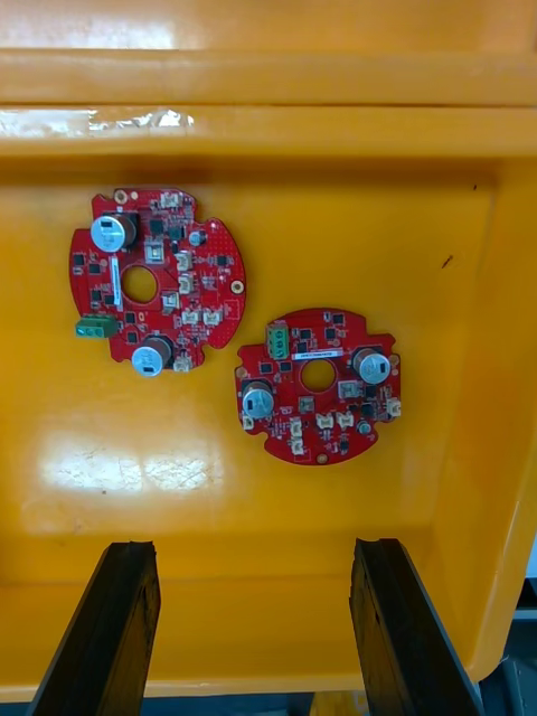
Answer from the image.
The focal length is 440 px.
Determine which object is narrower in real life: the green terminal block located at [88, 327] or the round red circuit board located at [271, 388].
green terminal block
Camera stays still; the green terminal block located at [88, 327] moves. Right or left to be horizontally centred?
right
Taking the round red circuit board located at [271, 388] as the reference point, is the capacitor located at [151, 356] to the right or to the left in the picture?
left
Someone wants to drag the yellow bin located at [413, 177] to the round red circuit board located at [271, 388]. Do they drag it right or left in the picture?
left
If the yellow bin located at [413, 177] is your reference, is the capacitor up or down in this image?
down
